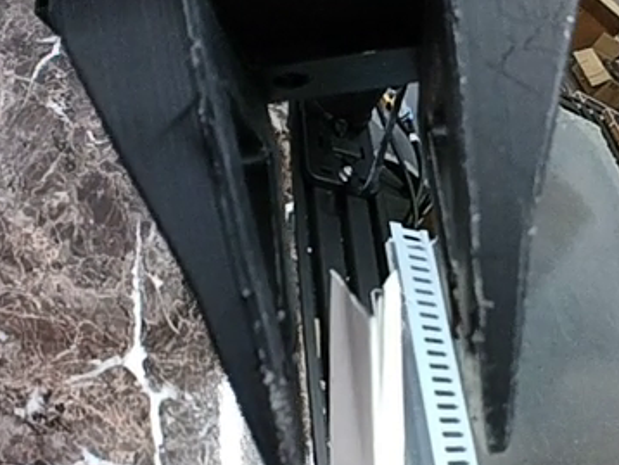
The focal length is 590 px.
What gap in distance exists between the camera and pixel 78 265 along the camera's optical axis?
0.355 m

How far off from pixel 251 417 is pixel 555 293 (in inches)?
20.81

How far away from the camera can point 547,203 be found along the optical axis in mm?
637

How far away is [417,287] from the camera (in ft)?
1.529

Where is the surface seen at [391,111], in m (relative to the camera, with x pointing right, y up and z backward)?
(0.077, 0.115, -0.552)

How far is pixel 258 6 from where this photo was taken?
105 mm

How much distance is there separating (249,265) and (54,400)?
273mm

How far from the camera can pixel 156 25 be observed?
7.3 cm

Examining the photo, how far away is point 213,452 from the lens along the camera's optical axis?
0.324m

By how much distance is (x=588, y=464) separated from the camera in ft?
1.420

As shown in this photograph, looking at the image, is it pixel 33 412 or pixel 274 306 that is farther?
pixel 33 412

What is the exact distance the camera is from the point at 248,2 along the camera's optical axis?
0.104 m

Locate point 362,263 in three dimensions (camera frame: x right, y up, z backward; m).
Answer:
(0.041, -0.024, -0.460)

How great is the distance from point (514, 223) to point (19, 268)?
33.2 centimetres

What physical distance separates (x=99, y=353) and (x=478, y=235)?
300 millimetres

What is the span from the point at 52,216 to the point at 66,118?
91 mm

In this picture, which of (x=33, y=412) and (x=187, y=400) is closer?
(x=33, y=412)

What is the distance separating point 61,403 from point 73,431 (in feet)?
0.055

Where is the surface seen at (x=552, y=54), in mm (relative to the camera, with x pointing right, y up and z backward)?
(31, 23, -70)

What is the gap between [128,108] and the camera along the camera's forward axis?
7.5 centimetres

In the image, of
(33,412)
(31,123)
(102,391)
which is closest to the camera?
(33,412)

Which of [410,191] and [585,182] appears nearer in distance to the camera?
[410,191]

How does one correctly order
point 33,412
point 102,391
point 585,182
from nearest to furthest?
point 33,412, point 102,391, point 585,182
